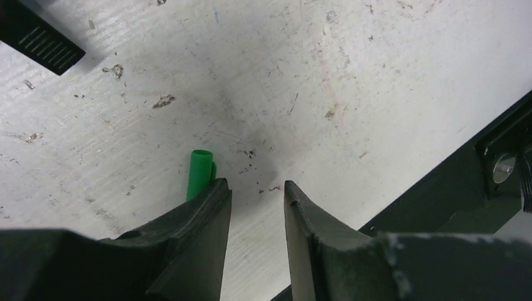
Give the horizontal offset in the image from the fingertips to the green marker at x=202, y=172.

1.1in left.

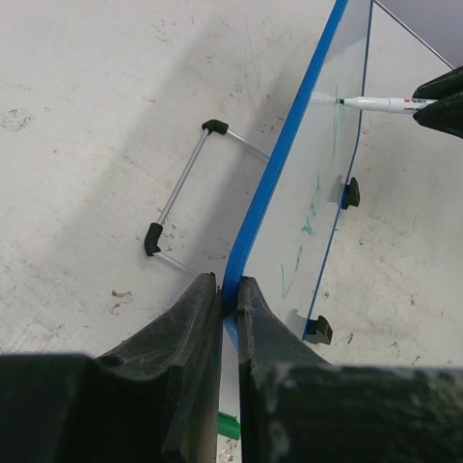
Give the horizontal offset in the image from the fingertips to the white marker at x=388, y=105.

3.9in right.

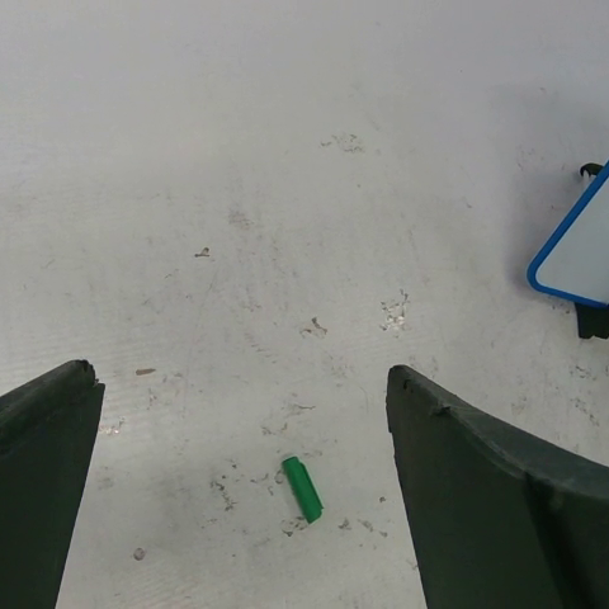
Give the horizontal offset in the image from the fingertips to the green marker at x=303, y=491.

1.3in right.

